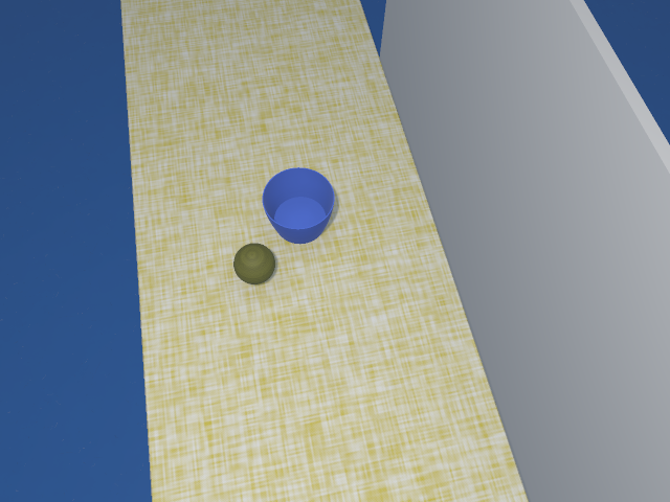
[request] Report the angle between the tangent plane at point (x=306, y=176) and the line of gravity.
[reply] around 7 degrees
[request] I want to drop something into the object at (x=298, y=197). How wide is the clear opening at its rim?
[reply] around 113 mm
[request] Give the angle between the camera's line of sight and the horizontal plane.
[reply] around 64 degrees
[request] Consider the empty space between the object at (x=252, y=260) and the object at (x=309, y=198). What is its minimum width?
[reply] around 33 mm
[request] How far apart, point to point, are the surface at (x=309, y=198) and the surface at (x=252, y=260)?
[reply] around 180 mm
